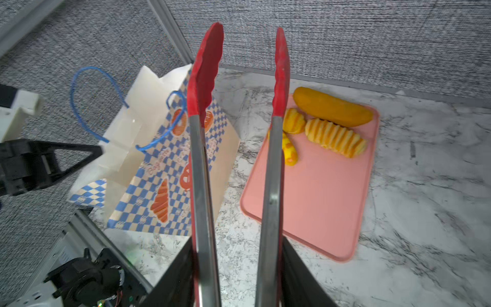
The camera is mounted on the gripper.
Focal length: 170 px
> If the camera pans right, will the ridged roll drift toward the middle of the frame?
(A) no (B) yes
(B) yes
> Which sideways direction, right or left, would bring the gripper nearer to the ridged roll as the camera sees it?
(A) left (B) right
(B) right
